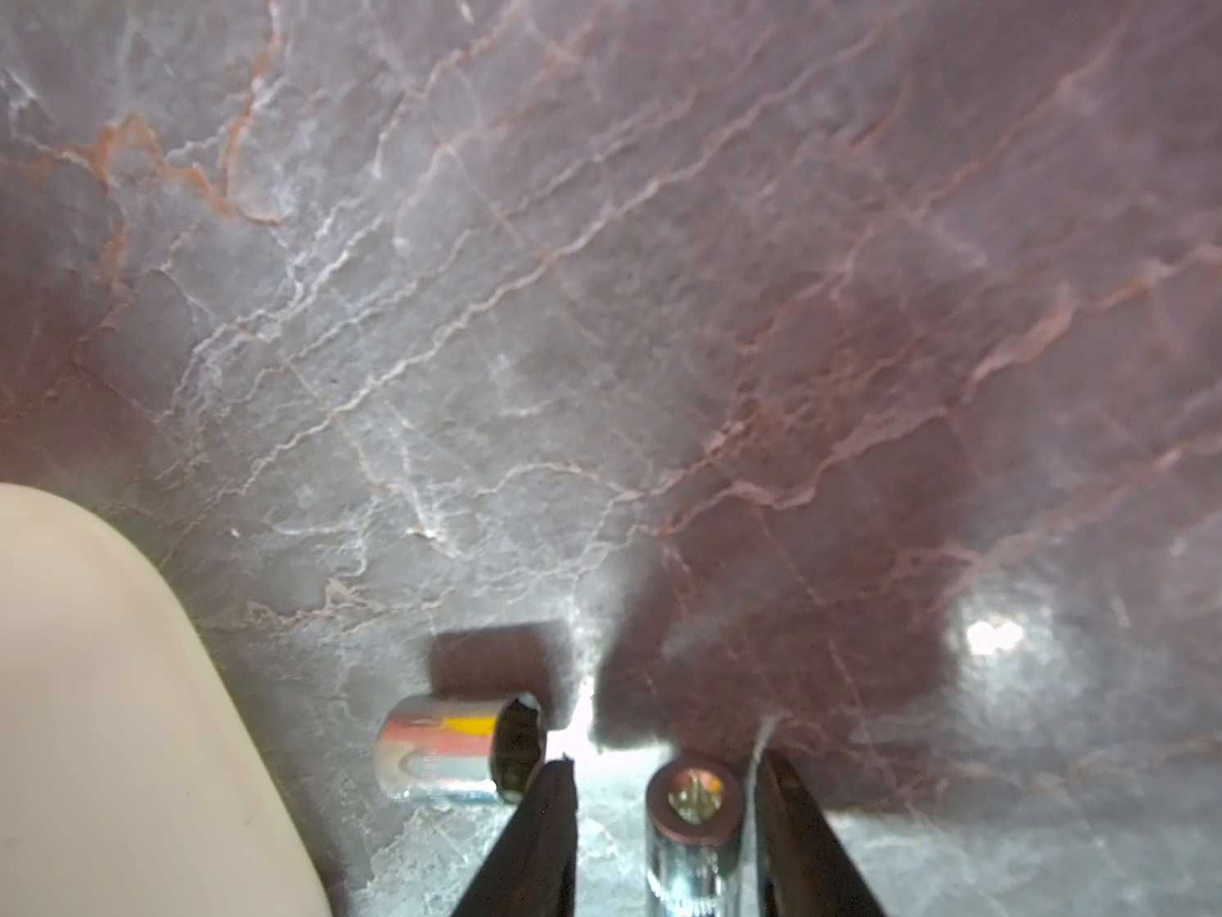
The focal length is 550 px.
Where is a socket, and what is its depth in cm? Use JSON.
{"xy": [693, 857], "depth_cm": 8.6}
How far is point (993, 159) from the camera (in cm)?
6.5
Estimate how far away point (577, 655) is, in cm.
10.0
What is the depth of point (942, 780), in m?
0.09
